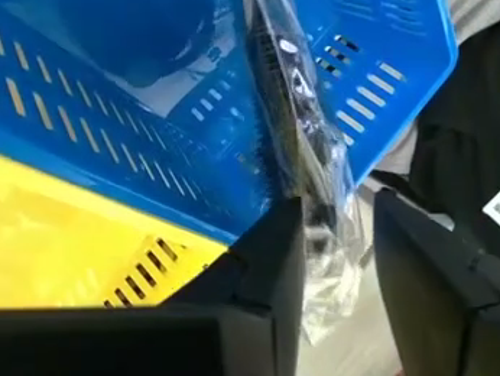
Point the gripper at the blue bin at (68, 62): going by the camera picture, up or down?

up

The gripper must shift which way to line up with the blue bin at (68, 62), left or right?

left

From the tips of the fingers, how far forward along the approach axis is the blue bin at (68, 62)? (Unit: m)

approximately 0.040 meters

